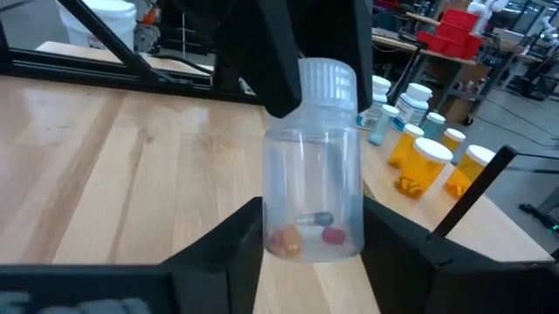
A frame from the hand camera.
the medicine bottle near column 311, row 151 major axis length ... 6.2 cm
the medicine bottle near column 311, row 151 vs the white bucket nearer camera ... the medicine bottle
the white cap near column 431, row 149 camera range ... 33.1 cm
the medicine bottle near column 311, row 151 width ... 3.2 cm
